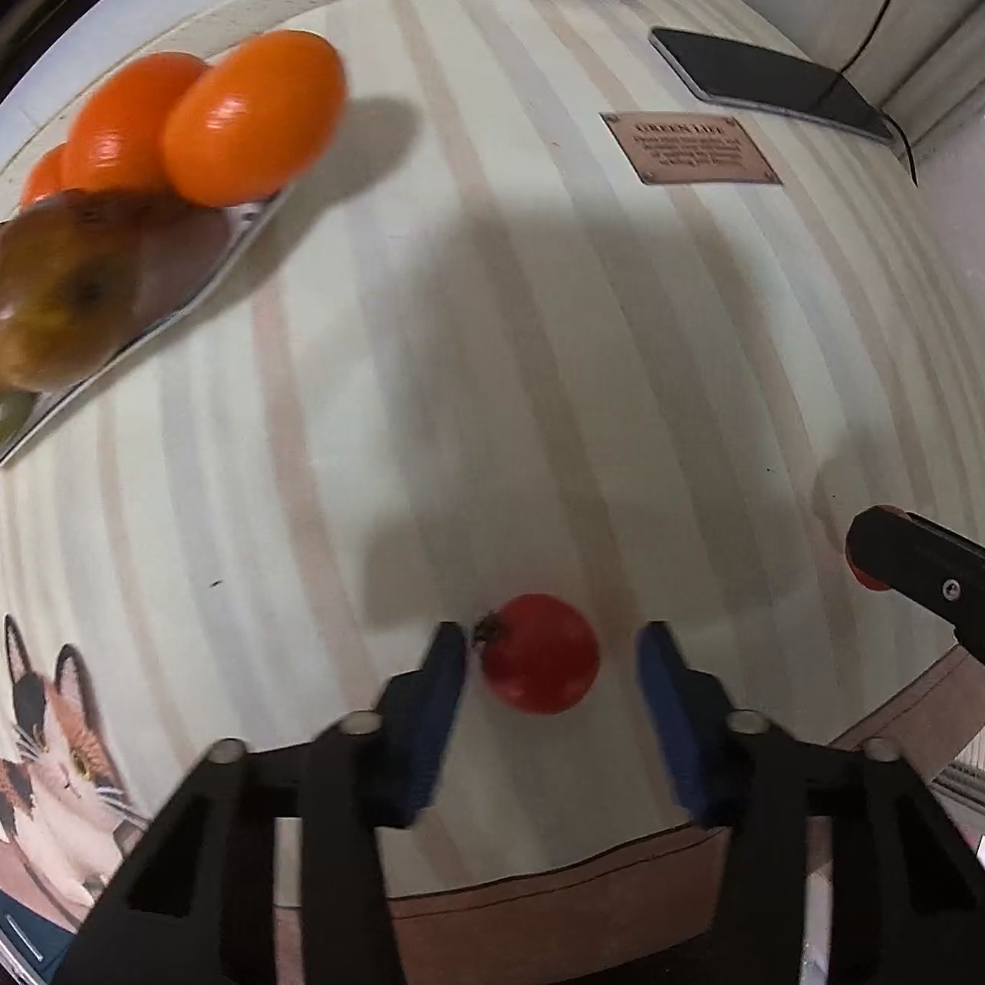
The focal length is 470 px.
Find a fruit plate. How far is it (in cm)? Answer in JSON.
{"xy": [249, 218], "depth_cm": 12.1}
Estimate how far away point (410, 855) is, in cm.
13.0
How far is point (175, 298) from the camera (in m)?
0.122
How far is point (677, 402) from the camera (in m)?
0.151
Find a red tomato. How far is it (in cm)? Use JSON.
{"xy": [539, 647], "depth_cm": 12.7}
